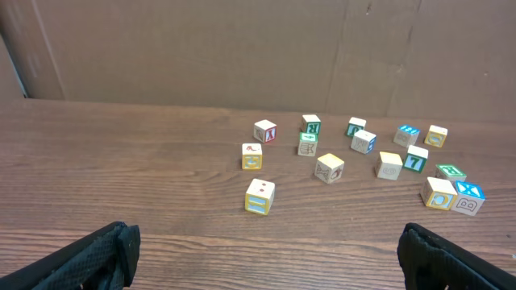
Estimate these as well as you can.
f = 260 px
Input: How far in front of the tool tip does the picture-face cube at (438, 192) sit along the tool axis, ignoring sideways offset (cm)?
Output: 21.3 cm or so.
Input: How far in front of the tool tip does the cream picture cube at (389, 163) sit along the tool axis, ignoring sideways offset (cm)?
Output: 27.3 cm or so.
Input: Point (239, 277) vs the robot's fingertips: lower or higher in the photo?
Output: In the photo, point (239, 277) appears lower than the robot's fingertips.
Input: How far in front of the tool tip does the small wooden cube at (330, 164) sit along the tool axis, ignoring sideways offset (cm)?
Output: 26.1 cm or so.
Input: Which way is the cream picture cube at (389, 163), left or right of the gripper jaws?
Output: Going by the photo, right.
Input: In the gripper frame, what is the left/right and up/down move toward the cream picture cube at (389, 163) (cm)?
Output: The gripper should go 19.9 cm to the right and 12.7 cm down.
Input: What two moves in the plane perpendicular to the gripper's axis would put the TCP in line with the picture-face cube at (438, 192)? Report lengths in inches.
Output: In the gripper's own frame, pointing the fingers straight at the picture-face cube at (438, 192) calls for a shift of 9.4 in to the right and 5.3 in down.
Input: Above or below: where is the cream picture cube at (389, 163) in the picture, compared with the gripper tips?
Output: In the picture, the cream picture cube at (389, 163) is above the gripper tips.
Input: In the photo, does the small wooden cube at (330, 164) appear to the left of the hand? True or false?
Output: False.
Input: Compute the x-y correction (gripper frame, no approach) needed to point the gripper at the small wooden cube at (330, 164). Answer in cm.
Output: The in-plane displacement from the gripper axis to the small wooden cube at (330, 164) amounts to 10.5 cm to the right and 12.2 cm down.
